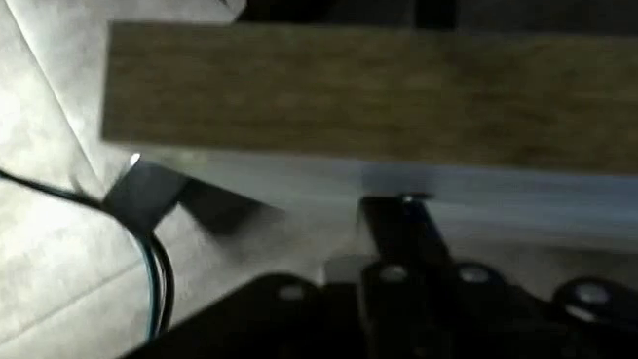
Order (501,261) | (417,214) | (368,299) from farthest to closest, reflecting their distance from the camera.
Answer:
(501,261)
(417,214)
(368,299)

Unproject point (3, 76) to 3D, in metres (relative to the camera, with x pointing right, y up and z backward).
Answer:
(-0.439, 0.144, -0.959)

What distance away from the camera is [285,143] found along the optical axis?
116 millimetres

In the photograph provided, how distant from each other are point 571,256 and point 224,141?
852 millimetres

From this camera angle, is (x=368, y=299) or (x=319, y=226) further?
(x=319, y=226)

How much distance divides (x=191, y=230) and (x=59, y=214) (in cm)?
18.6

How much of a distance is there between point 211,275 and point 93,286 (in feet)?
0.53

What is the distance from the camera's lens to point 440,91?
11.5 cm

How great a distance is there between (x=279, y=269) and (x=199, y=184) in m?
0.15

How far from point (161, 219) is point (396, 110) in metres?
0.77

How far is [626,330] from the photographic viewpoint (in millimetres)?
116

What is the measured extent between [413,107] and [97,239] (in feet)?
2.91

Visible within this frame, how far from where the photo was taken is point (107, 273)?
36.77 inches

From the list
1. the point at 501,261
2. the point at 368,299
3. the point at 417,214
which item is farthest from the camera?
the point at 501,261

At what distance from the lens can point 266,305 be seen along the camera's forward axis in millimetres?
116

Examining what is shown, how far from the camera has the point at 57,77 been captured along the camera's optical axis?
37.66 inches

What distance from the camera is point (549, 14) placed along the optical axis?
3.009 feet

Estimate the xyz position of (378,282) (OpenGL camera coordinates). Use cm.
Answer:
(1.0, -1.8, -12.7)

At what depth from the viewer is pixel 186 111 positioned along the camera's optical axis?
118 mm

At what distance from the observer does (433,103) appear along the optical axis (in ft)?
0.38

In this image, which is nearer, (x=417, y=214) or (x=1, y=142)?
(x=417, y=214)

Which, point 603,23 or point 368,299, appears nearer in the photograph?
point 368,299

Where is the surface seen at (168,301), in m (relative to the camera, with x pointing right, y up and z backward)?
(-0.199, -0.160, -0.926)
